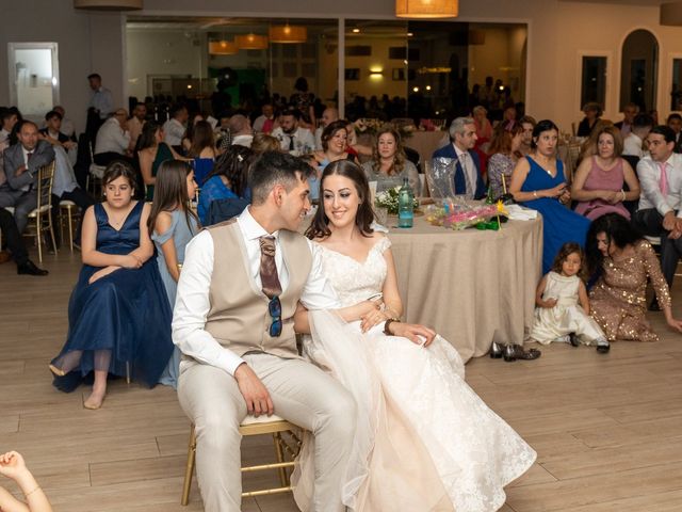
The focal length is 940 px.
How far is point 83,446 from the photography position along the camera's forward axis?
4199mm

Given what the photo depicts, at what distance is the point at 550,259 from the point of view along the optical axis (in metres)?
6.41

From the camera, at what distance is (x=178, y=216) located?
504 centimetres

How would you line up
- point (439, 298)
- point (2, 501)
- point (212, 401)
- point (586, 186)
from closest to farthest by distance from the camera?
point (2, 501)
point (212, 401)
point (439, 298)
point (586, 186)

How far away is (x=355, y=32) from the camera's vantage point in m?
15.6

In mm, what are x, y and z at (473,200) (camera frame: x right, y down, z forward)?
(952, -401, 6777)

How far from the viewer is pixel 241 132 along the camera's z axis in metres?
10.0

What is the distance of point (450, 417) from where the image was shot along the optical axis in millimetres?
3258

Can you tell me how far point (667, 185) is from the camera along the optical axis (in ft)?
23.1

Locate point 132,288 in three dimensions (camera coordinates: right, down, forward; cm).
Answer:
(-109, 17, 494)

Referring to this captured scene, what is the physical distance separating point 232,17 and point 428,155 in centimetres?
398

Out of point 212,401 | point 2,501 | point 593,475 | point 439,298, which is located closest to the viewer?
point 2,501

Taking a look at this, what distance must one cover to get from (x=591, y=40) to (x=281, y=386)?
15.7 meters

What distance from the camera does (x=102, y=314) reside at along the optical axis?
15.6ft

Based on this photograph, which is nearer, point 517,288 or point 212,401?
point 212,401

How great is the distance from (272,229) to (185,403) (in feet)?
2.23

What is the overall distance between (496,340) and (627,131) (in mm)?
8298

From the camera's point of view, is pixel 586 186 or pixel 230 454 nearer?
pixel 230 454

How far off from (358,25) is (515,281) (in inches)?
426

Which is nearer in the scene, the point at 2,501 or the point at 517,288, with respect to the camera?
the point at 2,501

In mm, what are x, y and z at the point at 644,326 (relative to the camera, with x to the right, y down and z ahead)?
(1937, 453, 6035)

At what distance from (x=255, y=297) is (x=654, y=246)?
4.69m

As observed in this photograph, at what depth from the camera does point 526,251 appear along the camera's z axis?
562cm
